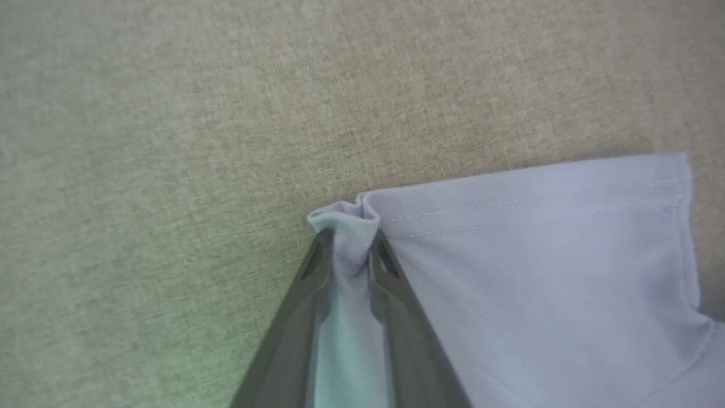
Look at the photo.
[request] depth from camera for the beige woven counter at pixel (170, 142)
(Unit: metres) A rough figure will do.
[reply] 0.09 metres
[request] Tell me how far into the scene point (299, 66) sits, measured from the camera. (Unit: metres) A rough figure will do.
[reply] 0.10 metres
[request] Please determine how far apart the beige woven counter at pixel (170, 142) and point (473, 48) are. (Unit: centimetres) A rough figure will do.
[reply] 11 centimetres
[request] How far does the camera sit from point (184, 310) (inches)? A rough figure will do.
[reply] 4 inches
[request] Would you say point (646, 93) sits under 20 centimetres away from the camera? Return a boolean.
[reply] true
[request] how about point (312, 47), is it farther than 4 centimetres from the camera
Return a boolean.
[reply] true
